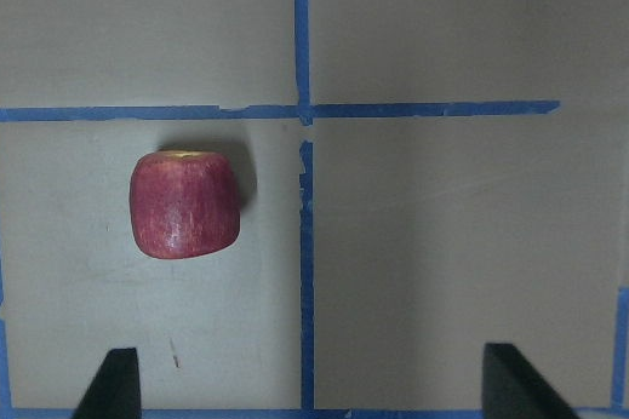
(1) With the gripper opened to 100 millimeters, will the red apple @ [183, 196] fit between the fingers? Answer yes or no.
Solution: yes
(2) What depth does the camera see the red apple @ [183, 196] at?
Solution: 0.351 meters or so.
